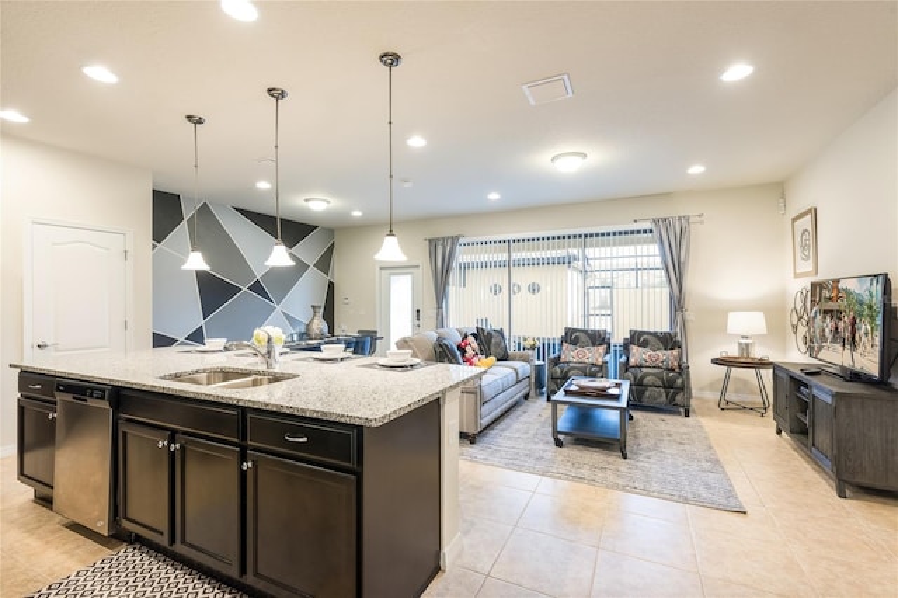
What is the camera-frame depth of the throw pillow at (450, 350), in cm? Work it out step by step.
Opposite edges: (435, 356), (460, 356)
True size across the view ≈ 26.3 cm
Apparent size = 460 - 435 = 25 px
Focal length ≈ 410 px
Distance = focal length · true size / apparent size = 410 · 26.3 / 25 = 431.3 cm
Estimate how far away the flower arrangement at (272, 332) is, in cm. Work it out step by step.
Opposite edges: (252, 337), (285, 337)
True size across the view ≈ 20.1 cm
Apparent size = 285 - 252 = 33 px
Distance = focal length · true size / apparent size = 410 · 20.1 / 33 = 249.7 cm
